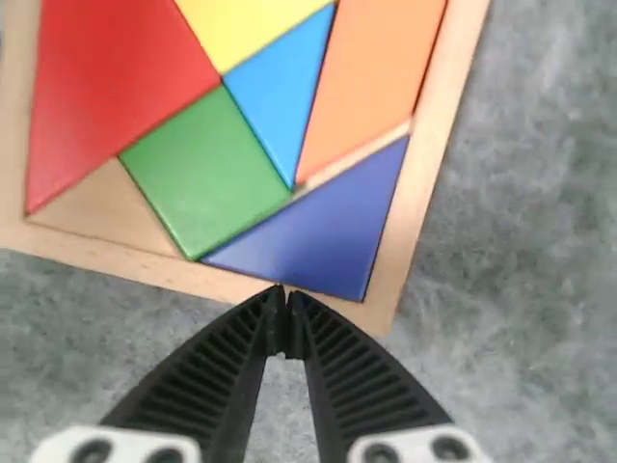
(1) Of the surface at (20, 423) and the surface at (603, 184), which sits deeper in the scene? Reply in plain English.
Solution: Comparing how far the surface at (20, 423) and the surface at (603, 184) are from the camera, the farther is the surface at (20, 423).
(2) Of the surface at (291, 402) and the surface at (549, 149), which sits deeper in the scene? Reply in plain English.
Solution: Comparing how far the surface at (291, 402) and the surface at (549, 149) are from the camera, the farther is the surface at (291, 402).
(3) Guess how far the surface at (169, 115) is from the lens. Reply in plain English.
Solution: The surface at (169, 115) lies at roughly 128mm from the camera.
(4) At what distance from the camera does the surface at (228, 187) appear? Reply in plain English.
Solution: Looking through the camera, the surface at (228, 187) is about 129mm away.
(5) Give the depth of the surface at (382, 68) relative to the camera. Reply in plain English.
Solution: The range from the camera to the surface at (382, 68) is 119mm.
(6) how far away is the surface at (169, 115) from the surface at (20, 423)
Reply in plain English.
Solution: The Euclidean distance from the surface at (20, 423) to the surface at (169, 115) measures 124mm.
